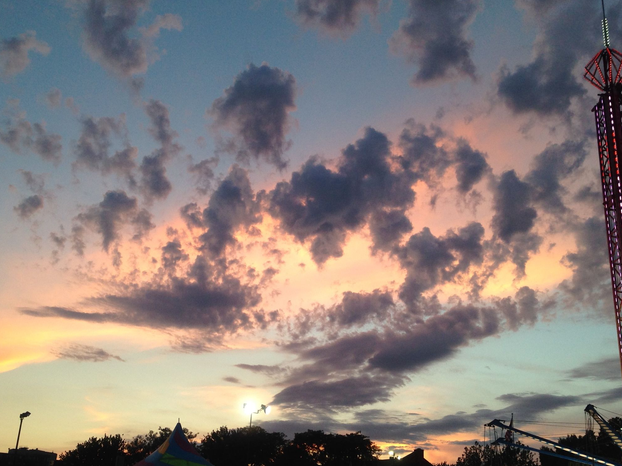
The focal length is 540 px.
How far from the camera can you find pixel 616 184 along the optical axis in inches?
1789

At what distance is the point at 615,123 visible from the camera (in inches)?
1848

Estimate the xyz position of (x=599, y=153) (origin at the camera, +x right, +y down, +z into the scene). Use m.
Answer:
(25.70, -7.09, 47.84)

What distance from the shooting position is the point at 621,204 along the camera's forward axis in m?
44.8

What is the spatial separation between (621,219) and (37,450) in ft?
243

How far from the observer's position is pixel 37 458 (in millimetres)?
70800

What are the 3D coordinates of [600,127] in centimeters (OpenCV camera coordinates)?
(2595, -950, 4825)

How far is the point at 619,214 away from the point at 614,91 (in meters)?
11.1

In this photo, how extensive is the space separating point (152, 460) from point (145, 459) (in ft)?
2.54

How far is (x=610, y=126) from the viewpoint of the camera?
4700 centimetres

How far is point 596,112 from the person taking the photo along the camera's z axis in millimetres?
48498

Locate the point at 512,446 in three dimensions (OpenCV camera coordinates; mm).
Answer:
(17318, 18406, 46326)

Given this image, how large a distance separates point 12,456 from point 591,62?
78176 millimetres

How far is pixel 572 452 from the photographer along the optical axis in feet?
147

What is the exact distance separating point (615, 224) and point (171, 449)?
1538 inches

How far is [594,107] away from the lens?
1916 inches

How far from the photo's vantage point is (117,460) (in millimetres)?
37238

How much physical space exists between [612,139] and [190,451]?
4228cm
